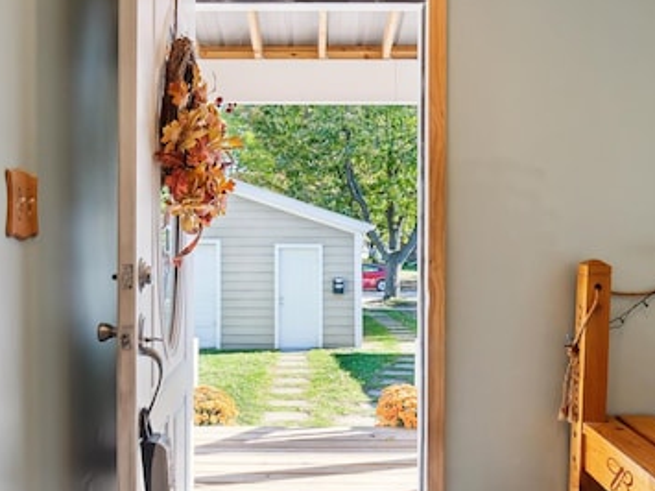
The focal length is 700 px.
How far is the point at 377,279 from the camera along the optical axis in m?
8.38

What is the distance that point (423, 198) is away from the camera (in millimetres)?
2581

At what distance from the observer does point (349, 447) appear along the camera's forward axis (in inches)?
171

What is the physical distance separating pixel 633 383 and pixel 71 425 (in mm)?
1957

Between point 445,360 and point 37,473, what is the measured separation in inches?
58.9

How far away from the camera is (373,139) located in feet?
28.1

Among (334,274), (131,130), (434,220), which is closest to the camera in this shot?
(131,130)

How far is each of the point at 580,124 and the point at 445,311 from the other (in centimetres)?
83

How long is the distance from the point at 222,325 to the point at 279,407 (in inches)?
75.3

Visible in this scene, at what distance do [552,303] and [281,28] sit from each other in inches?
82.8

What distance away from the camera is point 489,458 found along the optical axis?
101 inches

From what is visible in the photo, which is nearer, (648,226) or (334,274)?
(648,226)

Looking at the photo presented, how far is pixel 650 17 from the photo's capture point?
101 inches

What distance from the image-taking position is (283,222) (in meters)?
7.64

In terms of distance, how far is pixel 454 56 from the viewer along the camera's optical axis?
8.35 feet

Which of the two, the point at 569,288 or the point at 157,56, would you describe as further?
the point at 569,288

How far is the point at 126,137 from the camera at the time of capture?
1553 millimetres

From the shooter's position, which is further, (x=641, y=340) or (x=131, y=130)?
(x=641, y=340)

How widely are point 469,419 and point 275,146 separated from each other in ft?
21.2

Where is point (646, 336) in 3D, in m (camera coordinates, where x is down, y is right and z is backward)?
(0.33, 1.16, -2.59)

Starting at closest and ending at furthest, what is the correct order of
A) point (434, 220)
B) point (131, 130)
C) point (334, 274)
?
point (131, 130) < point (434, 220) < point (334, 274)

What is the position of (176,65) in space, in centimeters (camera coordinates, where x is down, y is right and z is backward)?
(-49, -41, -190)

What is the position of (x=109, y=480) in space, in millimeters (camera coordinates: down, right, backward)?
(685, -634, -2041)
